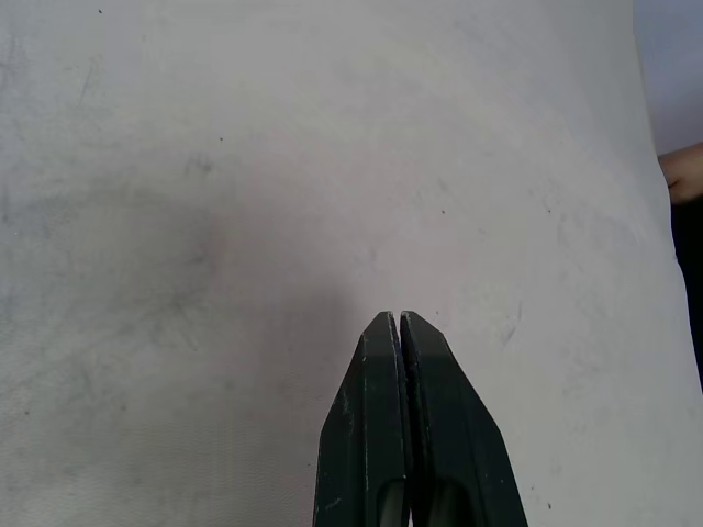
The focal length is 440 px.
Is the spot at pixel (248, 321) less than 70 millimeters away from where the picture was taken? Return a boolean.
false
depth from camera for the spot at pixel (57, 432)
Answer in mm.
approximately 96 millimeters
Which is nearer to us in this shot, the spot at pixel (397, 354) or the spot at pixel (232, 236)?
the spot at pixel (397, 354)
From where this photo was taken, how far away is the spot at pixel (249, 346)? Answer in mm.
approximately 125 millimeters
